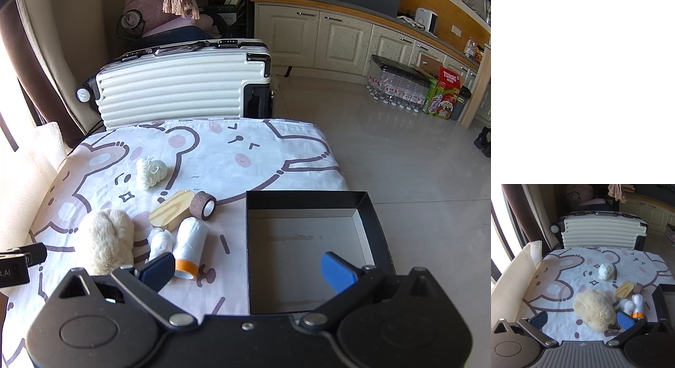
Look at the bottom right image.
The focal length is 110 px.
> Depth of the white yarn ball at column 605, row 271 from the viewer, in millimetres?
395 millimetres.
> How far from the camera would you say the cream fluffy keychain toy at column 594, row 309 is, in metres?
It's roughly 0.274 metres from the lens.
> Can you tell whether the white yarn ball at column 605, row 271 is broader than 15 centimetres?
no
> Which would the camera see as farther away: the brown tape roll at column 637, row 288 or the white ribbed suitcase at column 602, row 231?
The white ribbed suitcase sits farther back.
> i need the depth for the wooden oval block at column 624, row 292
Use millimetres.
Around 352 millimetres.
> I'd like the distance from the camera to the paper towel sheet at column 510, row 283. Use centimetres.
It's about 32.8 centimetres away.
